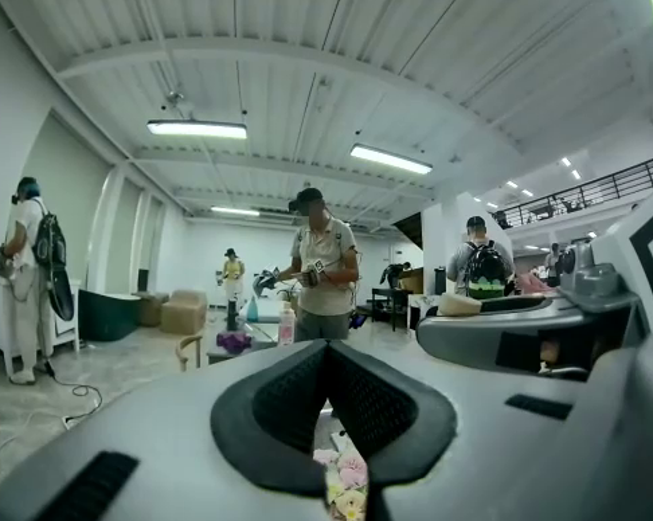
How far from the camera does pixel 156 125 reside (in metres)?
1.471

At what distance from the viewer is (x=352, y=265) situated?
1.308 m

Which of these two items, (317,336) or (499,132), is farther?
(499,132)

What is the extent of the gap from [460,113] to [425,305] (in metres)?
2.865

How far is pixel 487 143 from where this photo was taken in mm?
2040

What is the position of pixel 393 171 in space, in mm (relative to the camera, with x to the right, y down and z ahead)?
(1123, -1483, 3094)

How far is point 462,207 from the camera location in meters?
3.288

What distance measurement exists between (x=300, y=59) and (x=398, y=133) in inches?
61.16

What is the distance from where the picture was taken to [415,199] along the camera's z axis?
4055 millimetres

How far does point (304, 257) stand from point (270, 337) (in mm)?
586

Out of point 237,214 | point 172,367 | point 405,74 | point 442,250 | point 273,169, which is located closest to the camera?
point 405,74

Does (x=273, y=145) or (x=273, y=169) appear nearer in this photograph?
(x=273, y=145)

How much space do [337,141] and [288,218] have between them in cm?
278.0

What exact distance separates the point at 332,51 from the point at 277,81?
0.604 m

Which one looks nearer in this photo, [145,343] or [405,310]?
[145,343]

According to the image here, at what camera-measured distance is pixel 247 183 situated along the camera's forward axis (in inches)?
143.37

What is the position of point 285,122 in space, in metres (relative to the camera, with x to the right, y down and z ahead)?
(-0.488, -1.626, 2.049)

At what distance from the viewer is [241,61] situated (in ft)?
3.882

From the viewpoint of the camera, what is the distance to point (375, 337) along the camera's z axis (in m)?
3.540

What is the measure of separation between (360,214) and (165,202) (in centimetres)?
449.0

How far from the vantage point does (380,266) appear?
5.194 metres

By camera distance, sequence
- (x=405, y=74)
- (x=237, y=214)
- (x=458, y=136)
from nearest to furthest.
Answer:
(x=405, y=74) → (x=458, y=136) → (x=237, y=214)

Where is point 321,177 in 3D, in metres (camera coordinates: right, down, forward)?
(-0.075, -1.324, 3.066)
